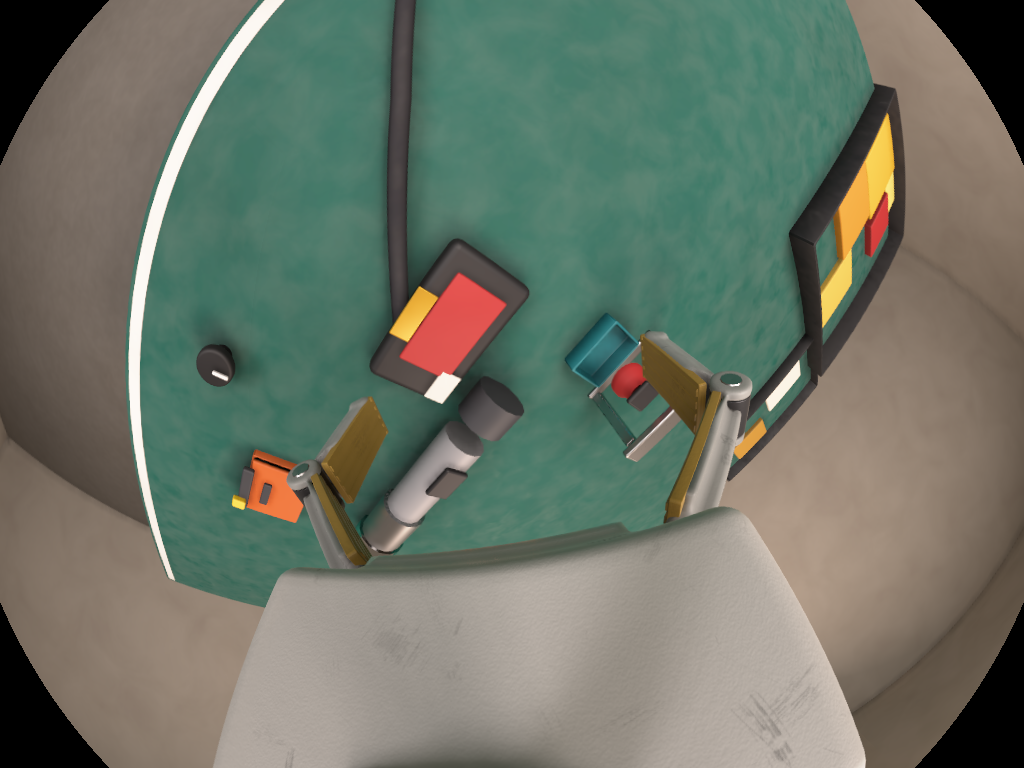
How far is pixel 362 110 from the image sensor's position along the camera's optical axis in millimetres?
177

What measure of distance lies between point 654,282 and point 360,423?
13.64 inches

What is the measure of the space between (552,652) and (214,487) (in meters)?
0.54

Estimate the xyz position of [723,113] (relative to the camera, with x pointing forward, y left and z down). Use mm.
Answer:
(238, -241, -308)

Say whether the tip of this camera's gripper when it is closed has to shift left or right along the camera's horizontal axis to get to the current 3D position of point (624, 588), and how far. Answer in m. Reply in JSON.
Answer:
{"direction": "right", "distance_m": 0.019}

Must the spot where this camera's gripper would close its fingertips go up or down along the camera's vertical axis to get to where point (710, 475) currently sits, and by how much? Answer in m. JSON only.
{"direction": "down", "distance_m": 0.025}

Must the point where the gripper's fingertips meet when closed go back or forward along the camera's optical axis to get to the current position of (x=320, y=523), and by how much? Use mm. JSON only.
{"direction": "back", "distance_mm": 75}

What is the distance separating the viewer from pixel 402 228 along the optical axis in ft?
0.76

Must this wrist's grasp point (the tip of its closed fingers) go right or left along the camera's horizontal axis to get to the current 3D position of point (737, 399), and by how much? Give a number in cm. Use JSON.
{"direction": "right", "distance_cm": 8.2}

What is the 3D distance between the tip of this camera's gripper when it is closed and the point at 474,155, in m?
0.20

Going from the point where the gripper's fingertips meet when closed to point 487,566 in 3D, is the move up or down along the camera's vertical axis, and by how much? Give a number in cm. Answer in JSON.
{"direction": "down", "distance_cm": 3.0}

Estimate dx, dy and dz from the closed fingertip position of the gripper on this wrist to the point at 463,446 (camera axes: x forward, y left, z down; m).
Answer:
(0.190, 0.050, 0.068)

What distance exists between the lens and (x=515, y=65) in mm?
184

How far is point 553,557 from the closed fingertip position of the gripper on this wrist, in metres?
0.13

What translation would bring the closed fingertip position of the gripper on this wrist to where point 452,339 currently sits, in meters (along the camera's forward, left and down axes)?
(0.126, 0.051, -0.041)

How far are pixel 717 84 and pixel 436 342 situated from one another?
1.395 ft

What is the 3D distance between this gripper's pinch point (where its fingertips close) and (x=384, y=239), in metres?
0.18

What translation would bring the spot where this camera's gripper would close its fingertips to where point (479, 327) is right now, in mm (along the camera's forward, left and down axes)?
(127, 26, -52)

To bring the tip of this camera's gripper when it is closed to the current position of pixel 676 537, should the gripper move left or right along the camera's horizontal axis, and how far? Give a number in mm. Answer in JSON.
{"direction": "right", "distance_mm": 29}

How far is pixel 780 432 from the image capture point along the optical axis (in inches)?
75.31
